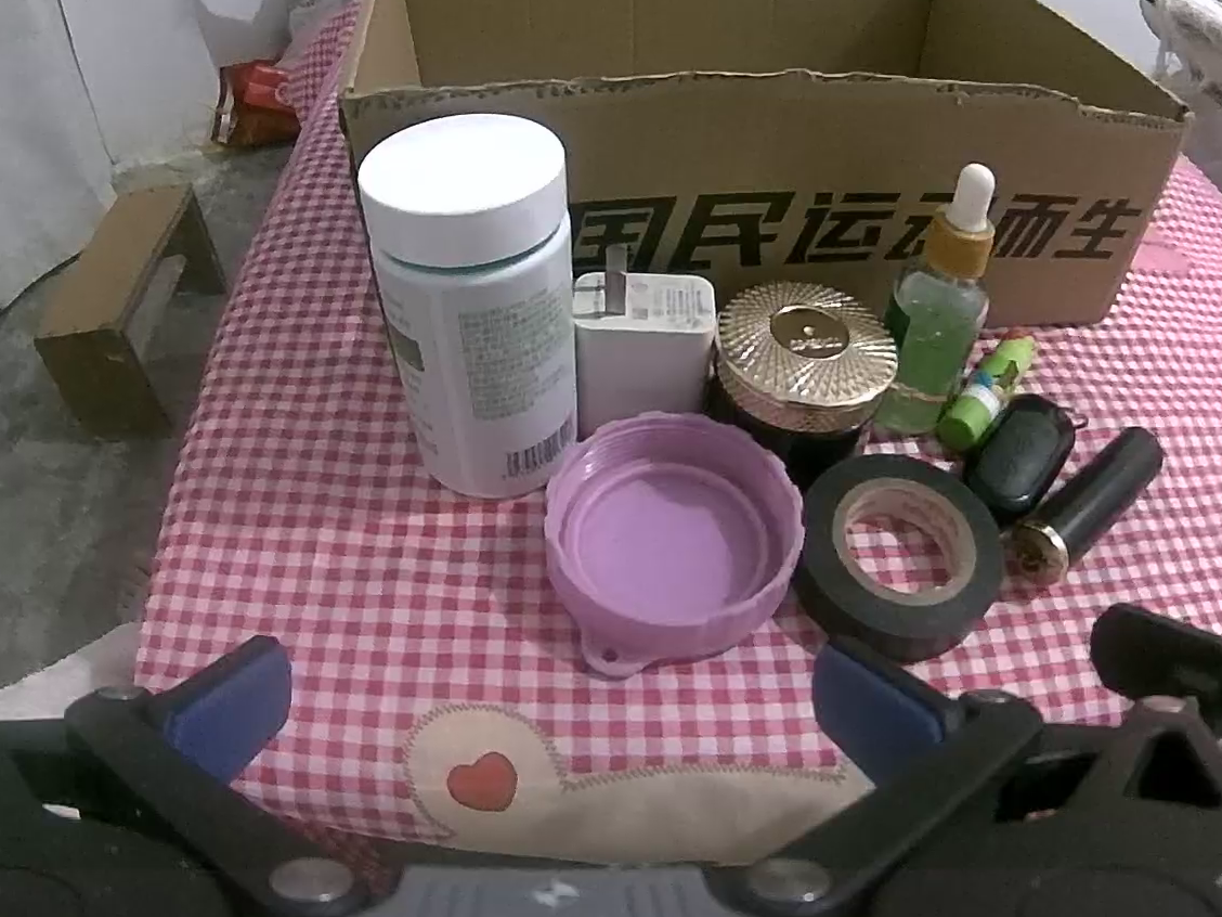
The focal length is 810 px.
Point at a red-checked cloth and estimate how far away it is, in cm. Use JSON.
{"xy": [410, 598], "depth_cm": 20.5}
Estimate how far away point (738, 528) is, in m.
0.211
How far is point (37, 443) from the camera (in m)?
1.003
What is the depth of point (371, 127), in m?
0.201
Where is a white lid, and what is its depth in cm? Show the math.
Pixel: (457, 193)
Edge pixels: (362, 197), (565, 184)
Apparent size = √((565 - 362)² + (197 - 184)²) = 203 px
Real size ≈ 4.5 cm
Depth = focal length × real size / apparent size = 810 × 4.5 / 203 = 18.0 cm
